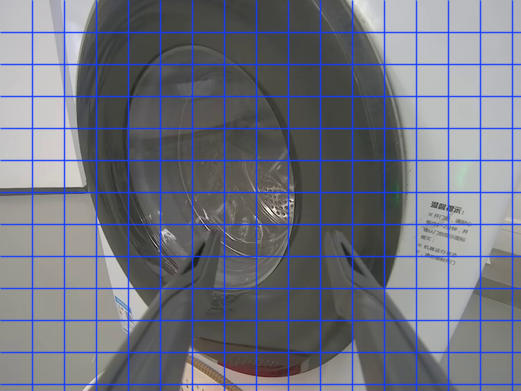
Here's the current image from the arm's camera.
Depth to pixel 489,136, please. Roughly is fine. The depth is 0.18m.
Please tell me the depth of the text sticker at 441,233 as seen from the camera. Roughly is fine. Maybe 0.20m.
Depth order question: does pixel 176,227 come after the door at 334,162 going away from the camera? yes
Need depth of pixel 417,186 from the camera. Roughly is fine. Roughly 0.21m.
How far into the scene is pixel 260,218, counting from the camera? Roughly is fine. Estimated at 0.34m.
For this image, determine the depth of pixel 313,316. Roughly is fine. Somewhere near 0.24m.
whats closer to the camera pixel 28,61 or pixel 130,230 It looks like pixel 130,230 is nearer.
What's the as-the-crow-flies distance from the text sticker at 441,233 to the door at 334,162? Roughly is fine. Just about 0.10m.
